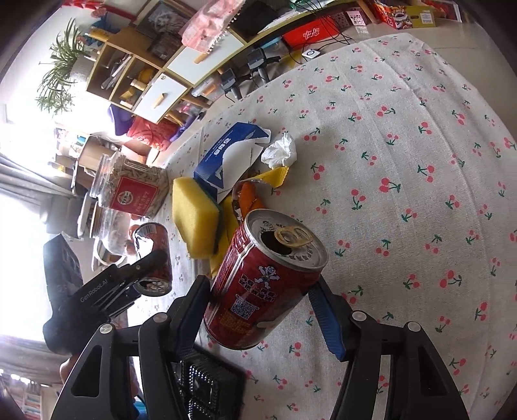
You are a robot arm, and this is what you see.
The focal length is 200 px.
I'm curious how wide the opened can is.
A: 0.09 m B: 0.37 m C: 0.18 m D: 0.05 m
Answer: D
Depth of the opened can from the viewer?
A: 0.09 m B: 0.05 m
Answer: A
